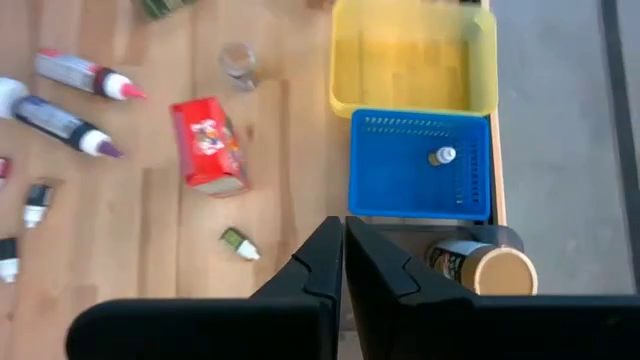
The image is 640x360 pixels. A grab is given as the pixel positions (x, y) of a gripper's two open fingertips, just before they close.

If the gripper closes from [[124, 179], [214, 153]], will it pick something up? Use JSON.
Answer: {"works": false, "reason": "finger_hits_object"}

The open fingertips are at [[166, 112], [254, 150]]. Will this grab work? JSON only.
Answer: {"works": true}

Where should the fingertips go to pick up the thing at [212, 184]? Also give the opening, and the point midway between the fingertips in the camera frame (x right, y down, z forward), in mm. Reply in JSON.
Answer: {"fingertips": [[175, 156], [243, 140]], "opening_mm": 63, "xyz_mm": [-99, -27, 296]}

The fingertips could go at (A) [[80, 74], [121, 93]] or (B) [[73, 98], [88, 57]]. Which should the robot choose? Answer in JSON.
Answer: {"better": "B", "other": "too_narrow"}

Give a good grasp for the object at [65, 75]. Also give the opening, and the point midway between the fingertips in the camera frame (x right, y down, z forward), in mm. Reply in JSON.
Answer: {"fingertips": [[92, 104], [109, 63]], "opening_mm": 54, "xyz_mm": [-259, -113, 386]}

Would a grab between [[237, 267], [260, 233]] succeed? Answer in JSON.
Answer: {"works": true}

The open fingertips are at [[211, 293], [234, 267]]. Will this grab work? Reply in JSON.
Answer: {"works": false, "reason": "misses"}

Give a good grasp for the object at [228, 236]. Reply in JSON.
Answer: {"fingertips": [[231, 256], [252, 231]]}

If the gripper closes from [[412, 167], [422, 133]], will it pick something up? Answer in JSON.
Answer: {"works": false, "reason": "misses"}

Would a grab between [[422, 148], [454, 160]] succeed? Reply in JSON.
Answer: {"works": true}

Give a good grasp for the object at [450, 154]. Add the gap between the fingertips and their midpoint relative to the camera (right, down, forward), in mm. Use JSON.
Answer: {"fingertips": [[432, 175], [444, 142]], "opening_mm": 44, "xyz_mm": [146, -23, 391]}

